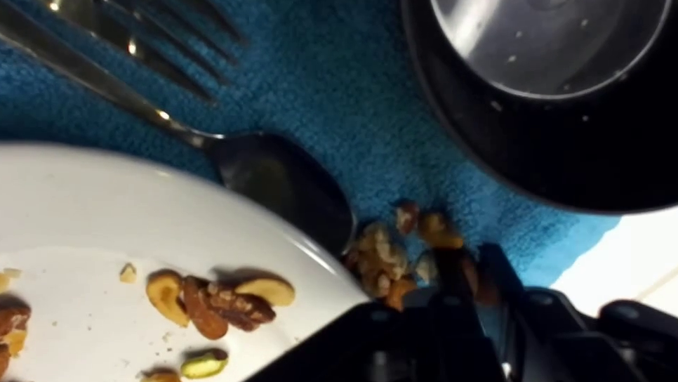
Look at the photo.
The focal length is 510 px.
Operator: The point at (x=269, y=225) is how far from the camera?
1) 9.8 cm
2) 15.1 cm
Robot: 2
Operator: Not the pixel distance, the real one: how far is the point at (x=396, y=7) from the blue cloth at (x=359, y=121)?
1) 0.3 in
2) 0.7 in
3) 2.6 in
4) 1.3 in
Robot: 4
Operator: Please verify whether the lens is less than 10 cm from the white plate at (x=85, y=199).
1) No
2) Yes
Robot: 1
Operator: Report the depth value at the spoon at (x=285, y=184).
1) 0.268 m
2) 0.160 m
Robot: 2
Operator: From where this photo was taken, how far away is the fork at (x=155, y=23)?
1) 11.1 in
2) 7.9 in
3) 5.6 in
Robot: 3
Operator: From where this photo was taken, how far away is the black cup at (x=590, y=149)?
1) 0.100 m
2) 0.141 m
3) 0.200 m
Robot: 2
